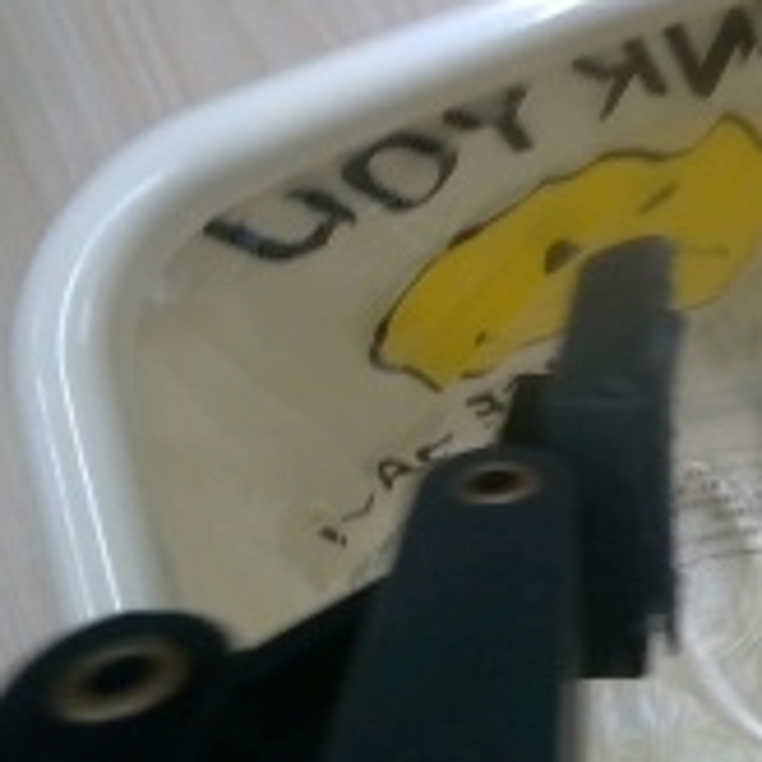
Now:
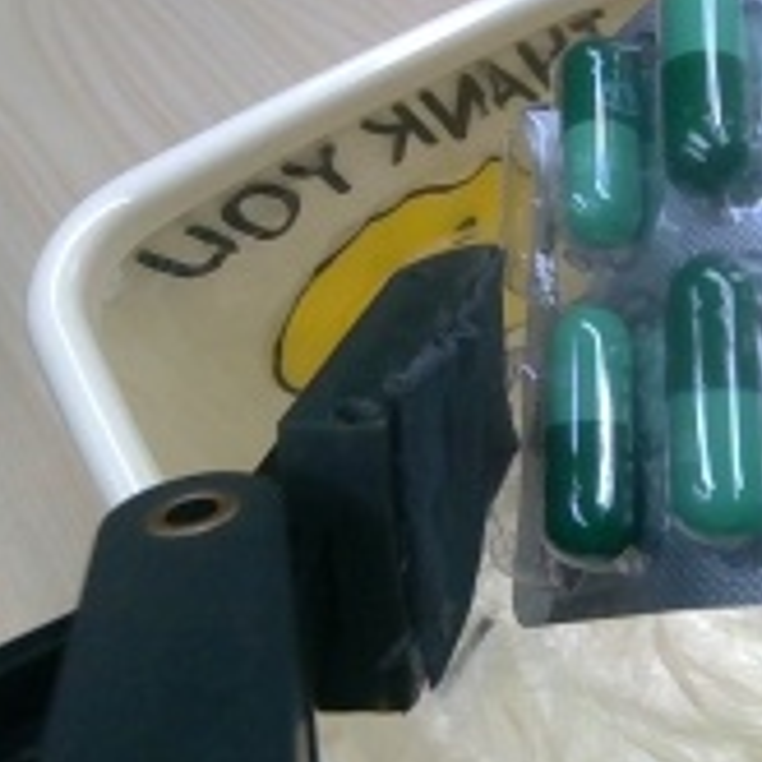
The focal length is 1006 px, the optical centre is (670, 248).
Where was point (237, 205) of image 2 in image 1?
[368, 161]
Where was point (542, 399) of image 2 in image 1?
moved
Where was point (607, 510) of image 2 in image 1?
moved
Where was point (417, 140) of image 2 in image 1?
[640, 89]
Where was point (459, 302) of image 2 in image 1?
on the gripper
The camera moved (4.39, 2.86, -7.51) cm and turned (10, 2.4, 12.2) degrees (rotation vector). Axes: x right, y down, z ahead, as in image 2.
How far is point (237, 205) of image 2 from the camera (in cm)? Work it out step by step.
In image 1: (368, 161)
Lens distortion: small
With the camera's turn undone = (368, 161) rotated by (-10, -2.4, -12.2) degrees = (327, 408)
Parallax in y = 408 - 205 = 203 px
Pixels from centre = 408 - 248 = 160 px
Depth = (focal length × move down - pixels from centre × move ahead) / parallax = (1006 × 2.86 - 160 × (-7.51)) / 203 = (2877.16 - (-1201.6)) / 203 = 4078.76 / 203 = 20.1 cm
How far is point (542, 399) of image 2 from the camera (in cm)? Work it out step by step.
In image 1: it moved, so can't triangulate
Depth by eye ≈ 8.6 cm
